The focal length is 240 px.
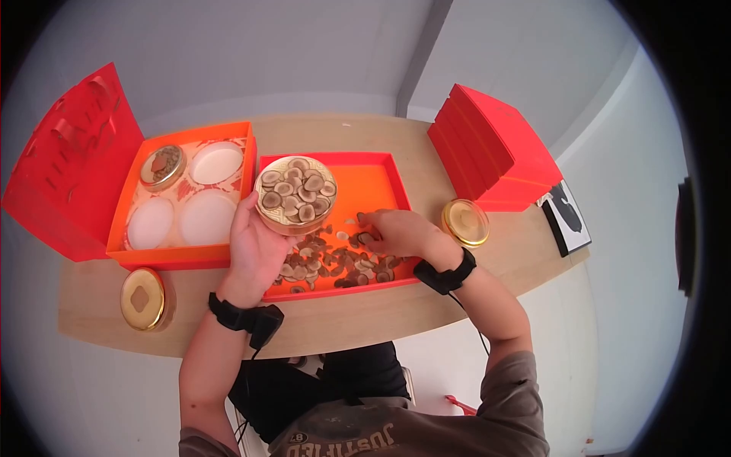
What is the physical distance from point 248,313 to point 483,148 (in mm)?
560

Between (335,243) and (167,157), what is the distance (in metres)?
0.402

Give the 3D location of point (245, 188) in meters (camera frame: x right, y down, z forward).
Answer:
(-0.154, -0.081, 0.362)

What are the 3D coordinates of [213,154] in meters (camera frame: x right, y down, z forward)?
(-0.266, -0.177, 0.429)

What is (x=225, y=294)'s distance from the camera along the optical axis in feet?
0.912

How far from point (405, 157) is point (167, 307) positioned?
63.6cm

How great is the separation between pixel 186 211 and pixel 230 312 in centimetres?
22.2

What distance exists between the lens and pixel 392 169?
491 millimetres

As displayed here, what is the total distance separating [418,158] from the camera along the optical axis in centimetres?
58.3

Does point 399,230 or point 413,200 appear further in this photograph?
point 413,200

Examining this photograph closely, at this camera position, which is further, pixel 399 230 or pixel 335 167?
pixel 335 167

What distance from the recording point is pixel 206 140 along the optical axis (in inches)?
17.22

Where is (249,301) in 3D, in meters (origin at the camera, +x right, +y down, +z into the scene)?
(-0.120, 0.086, 0.294)

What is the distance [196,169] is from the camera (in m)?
0.419

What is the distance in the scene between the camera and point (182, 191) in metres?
0.380

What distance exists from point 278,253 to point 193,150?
0.328m

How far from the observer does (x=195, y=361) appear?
257mm

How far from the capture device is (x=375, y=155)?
48.6 cm

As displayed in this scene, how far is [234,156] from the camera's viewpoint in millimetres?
439

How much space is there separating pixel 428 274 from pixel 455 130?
16.10 inches
